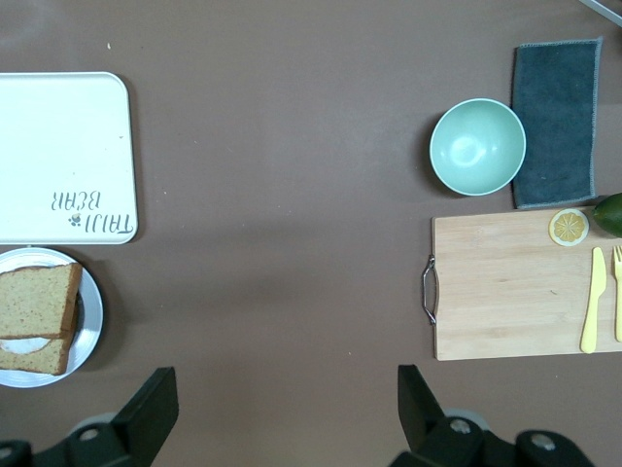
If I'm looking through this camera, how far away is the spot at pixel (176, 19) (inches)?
22.1 in.
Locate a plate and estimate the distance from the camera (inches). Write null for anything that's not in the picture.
(89, 321), 24.1 in
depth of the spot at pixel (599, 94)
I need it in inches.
21.8 in.
